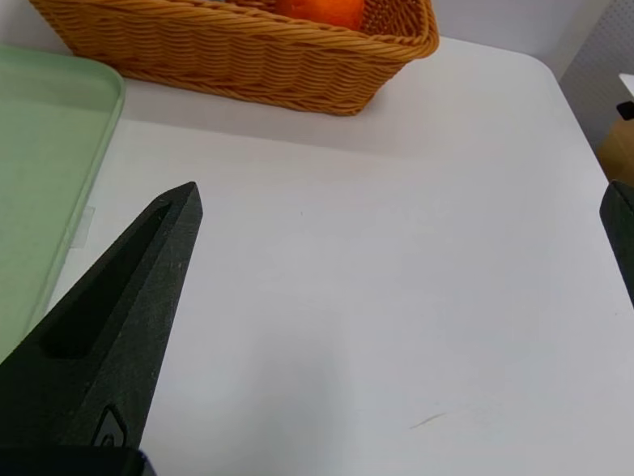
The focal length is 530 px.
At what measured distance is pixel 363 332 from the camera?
30.6cm

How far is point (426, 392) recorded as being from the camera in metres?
0.29

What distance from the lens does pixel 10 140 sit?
13.58 inches

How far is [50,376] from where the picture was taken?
0.08m

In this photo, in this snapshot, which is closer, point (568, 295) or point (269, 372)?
point (269, 372)

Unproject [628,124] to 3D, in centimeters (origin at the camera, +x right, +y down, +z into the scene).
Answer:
(128.9, -46.8, 206.9)

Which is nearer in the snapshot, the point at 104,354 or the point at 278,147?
the point at 104,354

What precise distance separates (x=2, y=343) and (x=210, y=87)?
23.3 cm

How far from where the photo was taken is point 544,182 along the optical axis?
43.3 centimetres

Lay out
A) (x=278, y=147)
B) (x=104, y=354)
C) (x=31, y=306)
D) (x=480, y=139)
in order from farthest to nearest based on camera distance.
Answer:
(x=480, y=139) → (x=278, y=147) → (x=31, y=306) → (x=104, y=354)

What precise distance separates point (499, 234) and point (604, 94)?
4.246 ft

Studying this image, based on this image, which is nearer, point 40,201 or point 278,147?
point 40,201

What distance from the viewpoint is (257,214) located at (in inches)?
13.74

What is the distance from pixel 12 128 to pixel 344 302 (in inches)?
9.50

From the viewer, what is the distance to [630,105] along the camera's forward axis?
3.720 ft

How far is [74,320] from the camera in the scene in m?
0.09

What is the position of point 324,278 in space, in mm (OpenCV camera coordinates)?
(5, 25, 326)

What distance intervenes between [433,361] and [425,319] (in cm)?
2.8

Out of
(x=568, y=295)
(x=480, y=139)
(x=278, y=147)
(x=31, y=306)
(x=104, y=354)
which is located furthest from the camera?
(x=480, y=139)

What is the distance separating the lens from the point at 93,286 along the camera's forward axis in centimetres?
9.4

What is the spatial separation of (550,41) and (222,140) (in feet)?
1.31

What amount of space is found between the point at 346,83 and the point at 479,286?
0.18 m

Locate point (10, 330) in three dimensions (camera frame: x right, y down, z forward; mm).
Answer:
(-149, 45, 268)
